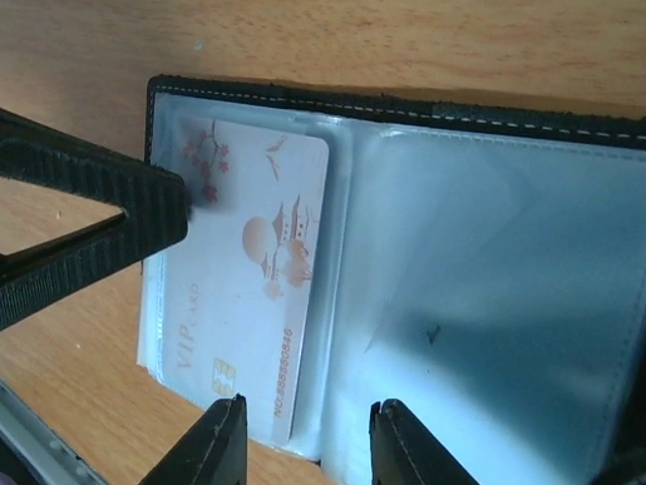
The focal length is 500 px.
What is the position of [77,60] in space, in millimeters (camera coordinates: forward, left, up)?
(184, 94, 69)

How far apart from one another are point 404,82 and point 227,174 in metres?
0.052

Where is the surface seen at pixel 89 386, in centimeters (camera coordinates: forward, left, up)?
(22.6, 11.0, -6.8)

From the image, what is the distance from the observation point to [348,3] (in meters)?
0.115

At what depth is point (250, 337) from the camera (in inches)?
5.51

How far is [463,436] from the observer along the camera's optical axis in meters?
0.108

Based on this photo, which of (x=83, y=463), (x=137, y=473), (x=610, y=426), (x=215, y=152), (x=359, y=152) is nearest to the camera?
(x=610, y=426)

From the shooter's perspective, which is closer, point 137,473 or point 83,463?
point 137,473

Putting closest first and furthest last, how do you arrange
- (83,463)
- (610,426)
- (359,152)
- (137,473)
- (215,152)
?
(610,426) → (359,152) → (215,152) → (137,473) → (83,463)

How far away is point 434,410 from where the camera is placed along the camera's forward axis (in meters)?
0.111

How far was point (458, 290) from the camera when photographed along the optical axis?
103 millimetres

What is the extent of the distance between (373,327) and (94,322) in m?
0.148

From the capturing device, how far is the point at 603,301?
0.286 ft

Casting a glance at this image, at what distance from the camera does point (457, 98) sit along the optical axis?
0.105m

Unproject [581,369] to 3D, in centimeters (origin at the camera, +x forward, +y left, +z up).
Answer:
(9.1, -4.7, -2.3)

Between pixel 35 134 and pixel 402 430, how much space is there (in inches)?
4.00

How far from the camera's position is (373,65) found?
114 millimetres

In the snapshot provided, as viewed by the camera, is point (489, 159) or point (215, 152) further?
point (215, 152)

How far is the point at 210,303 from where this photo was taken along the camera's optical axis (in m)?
0.147

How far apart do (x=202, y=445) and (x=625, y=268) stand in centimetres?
7.5

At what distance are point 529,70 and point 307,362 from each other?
85mm

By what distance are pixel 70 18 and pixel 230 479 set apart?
0.177 metres

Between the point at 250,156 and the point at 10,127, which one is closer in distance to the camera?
the point at 10,127
